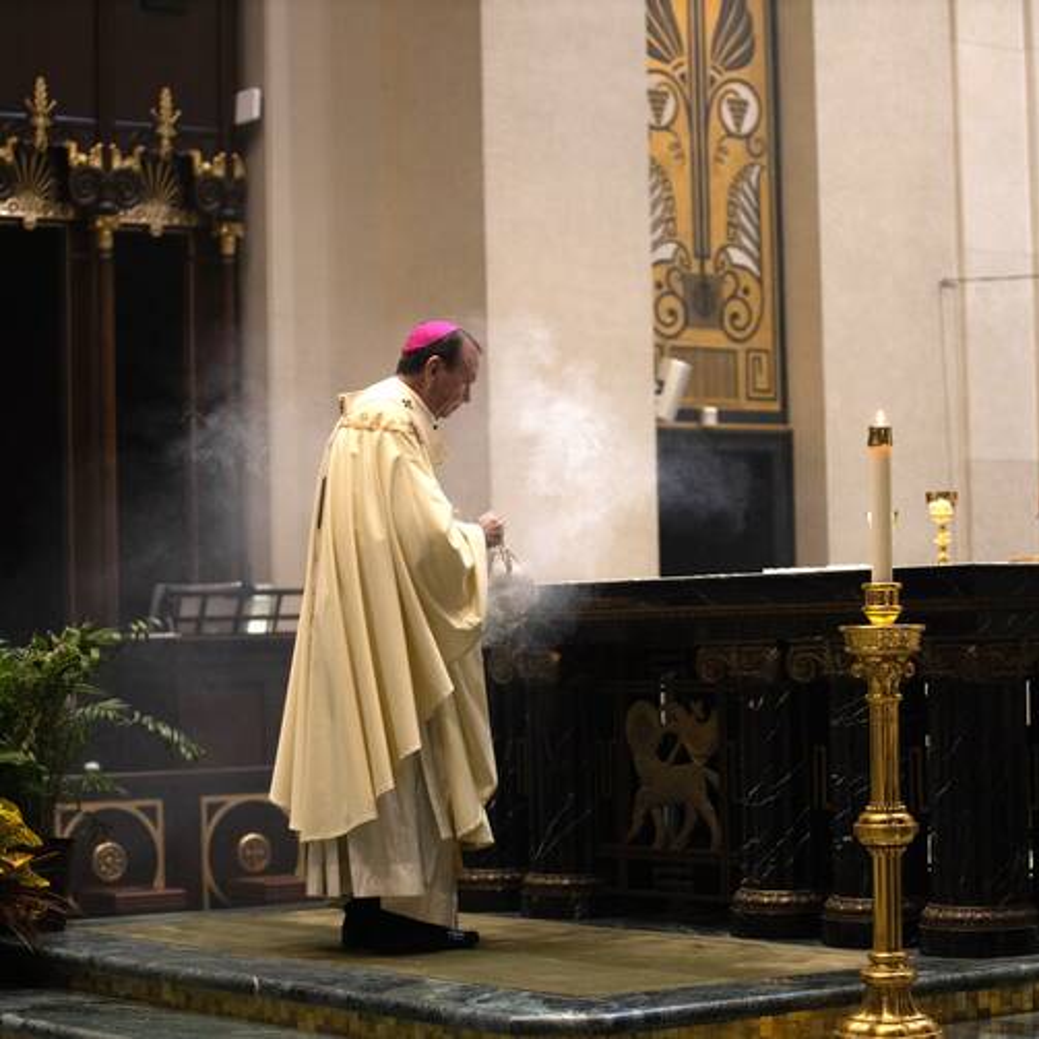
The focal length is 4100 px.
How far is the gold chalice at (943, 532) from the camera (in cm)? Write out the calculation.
Opposite edges: (941, 490), (941, 564)
True size ≈ 24.3 cm
Size in the image = 564 - 490 = 74 px
Depth = focal length * true size / size in the image = 4100 * 24.3 / 74 = 1346.4 cm
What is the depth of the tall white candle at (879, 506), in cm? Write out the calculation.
Opposite edges: (879, 410), (881, 583)
True size ≈ 37.1 cm
Size in the image = sqrt((881 - 879)^2 + (583 - 410)^2) = 173 px
Depth = focal length * true size / size in the image = 4100 * 37.1 / 173 = 879.2 cm
